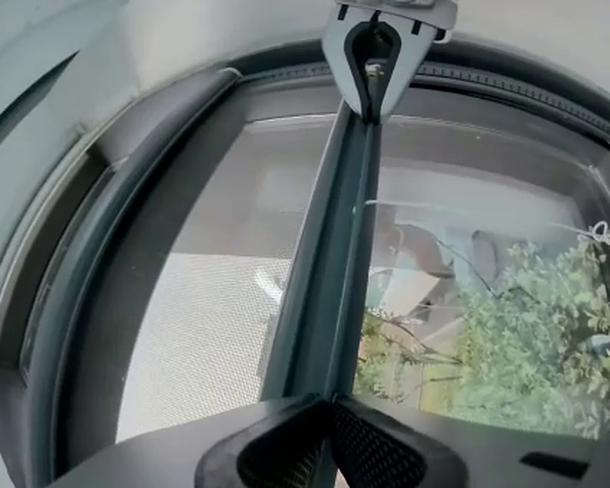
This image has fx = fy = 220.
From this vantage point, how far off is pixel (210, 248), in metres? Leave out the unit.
0.266
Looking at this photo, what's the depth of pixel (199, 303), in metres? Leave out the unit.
0.229
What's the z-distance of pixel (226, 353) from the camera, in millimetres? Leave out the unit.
192
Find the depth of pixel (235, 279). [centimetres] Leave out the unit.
23.5
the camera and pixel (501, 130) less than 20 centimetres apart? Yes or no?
no
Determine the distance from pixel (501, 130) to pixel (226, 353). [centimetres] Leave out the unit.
52.2
